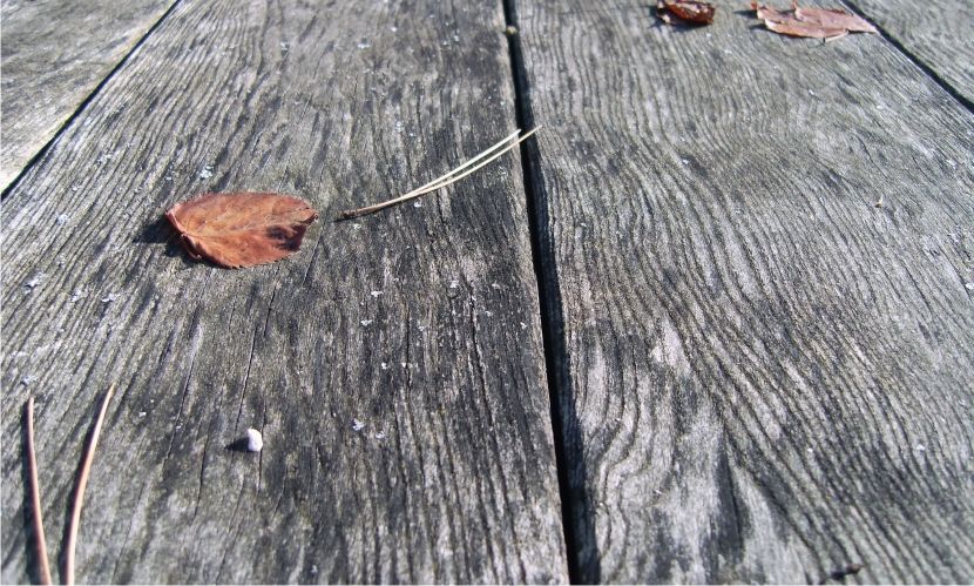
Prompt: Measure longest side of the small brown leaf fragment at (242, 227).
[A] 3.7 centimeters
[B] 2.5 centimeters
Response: A

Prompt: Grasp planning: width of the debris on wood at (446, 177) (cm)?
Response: 0.3 centimeters

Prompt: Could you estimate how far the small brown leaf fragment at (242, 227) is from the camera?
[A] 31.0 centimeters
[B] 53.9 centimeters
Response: A

